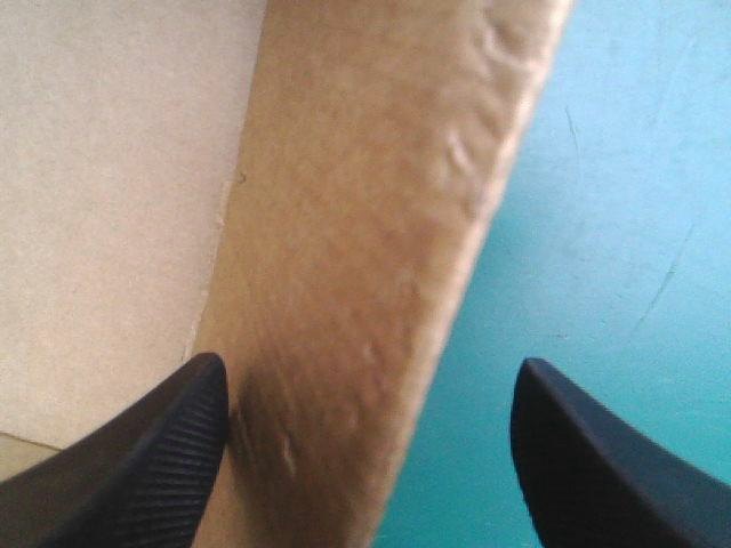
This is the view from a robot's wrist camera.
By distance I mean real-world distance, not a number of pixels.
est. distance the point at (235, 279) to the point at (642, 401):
13 centimeters.
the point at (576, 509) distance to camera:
9 centimeters.
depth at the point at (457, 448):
19 centimeters.
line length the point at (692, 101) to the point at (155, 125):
15 centimeters.
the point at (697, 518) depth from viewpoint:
7 centimeters.
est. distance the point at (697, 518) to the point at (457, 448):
13 centimeters.
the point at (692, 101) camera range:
15 centimeters.
